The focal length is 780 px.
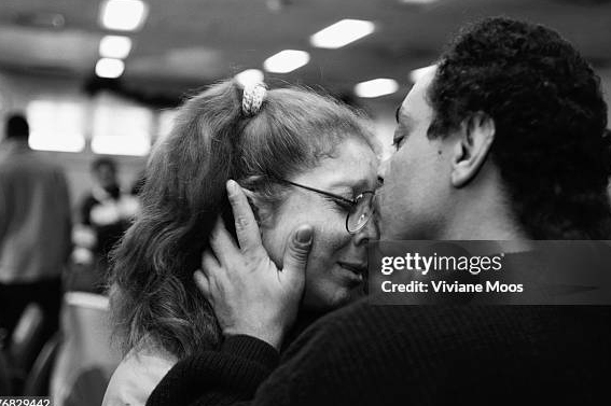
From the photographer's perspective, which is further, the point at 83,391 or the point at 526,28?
the point at 83,391

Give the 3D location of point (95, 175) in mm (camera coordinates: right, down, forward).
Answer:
(-1644, -219, 6113)

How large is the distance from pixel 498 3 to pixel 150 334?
15.7ft

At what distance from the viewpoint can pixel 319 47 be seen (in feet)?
23.7

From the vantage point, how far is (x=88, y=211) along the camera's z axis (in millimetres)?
5578

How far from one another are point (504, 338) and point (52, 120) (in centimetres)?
839

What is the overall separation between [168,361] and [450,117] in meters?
0.55

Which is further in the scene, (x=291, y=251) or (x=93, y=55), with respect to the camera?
(x=93, y=55)

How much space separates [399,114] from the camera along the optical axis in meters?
0.98

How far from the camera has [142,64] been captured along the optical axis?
8.24m

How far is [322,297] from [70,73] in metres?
7.85

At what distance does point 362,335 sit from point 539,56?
353mm

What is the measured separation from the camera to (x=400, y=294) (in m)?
0.79

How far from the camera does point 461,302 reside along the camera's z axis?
2.64 feet

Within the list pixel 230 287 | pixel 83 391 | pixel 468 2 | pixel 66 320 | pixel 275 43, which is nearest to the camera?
pixel 230 287

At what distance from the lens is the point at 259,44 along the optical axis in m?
7.23

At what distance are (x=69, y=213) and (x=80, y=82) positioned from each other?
5.23 metres

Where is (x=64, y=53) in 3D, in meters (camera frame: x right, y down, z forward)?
(-2.41, -1.50, 7.79)

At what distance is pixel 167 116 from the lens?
1.44 m

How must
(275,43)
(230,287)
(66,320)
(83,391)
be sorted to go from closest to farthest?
(230,287) → (83,391) → (66,320) → (275,43)

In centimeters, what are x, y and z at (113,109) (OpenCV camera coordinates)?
(-214, -104, 869)

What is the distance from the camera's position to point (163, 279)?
119 cm

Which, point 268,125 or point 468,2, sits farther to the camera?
point 468,2
